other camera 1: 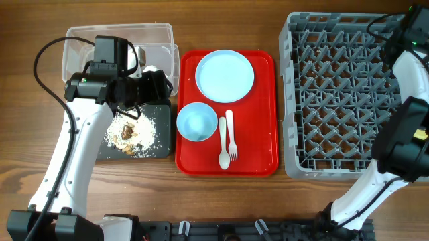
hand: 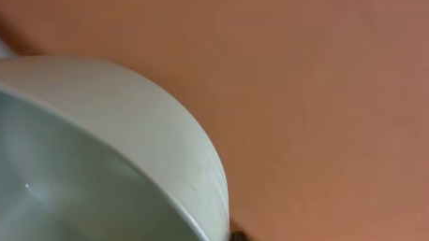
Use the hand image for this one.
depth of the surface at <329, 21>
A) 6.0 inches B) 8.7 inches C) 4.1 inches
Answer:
B)
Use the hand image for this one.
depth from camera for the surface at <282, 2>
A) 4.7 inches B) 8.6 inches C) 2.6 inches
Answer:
B)
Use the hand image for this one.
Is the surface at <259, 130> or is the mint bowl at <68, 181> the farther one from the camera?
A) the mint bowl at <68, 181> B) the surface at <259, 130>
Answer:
B)
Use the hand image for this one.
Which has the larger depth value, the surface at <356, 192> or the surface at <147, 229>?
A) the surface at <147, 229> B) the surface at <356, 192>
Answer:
B)
